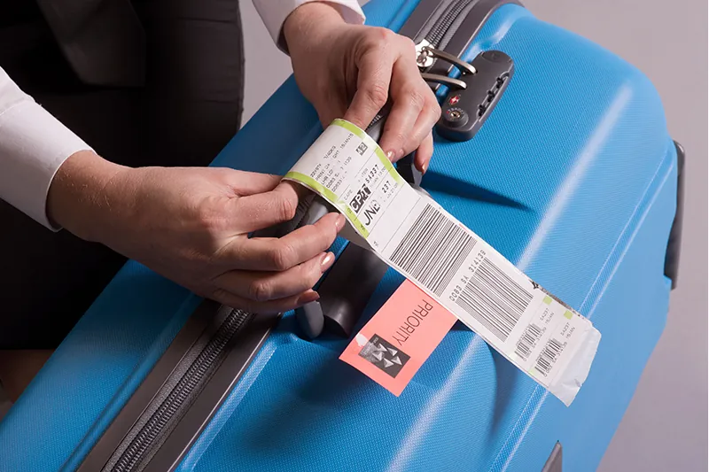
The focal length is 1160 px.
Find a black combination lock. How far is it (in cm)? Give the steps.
Pixel: (475, 96)
Edge pixels: (446, 138), (504, 53)
Size in the image = sqrt((504 - 446)^2 + (138 - 53)^2) = 103 px
True size: about 7.2 cm
Depth = focal length * true size / size in the image = 1160 * 7.2 / 103 = 81.1 cm
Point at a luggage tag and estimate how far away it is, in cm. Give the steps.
Pixel: (447, 263)
Edge pixels: (311, 146), (585, 377)
Size in the image = sqrt((585 - 311)^2 + (377 - 146)^2) = 358 px
True size: about 21.7 cm
Depth = focal length * true size / size in the image = 1160 * 21.7 / 358 = 70.3 cm
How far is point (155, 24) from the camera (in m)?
0.922
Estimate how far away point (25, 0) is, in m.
0.881
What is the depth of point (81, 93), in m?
0.897
